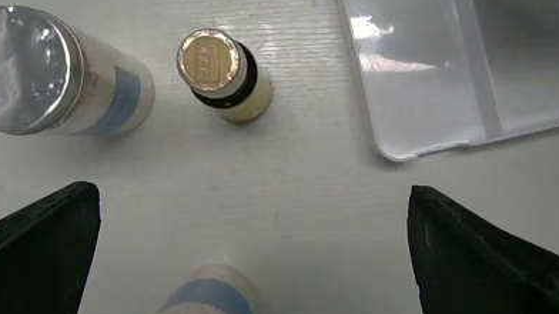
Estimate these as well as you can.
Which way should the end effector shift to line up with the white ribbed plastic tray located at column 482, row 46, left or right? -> Relative to the gripper, the white ribbed plastic tray is on the right.
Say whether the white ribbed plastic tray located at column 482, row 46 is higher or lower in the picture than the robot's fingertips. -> In the picture, the white ribbed plastic tray located at column 482, row 46 appears higher than the robot's fingertips.
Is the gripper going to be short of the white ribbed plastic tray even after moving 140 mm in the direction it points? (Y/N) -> Y
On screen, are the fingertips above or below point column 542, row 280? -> The fingertips appear above point column 542, row 280 in the photo.
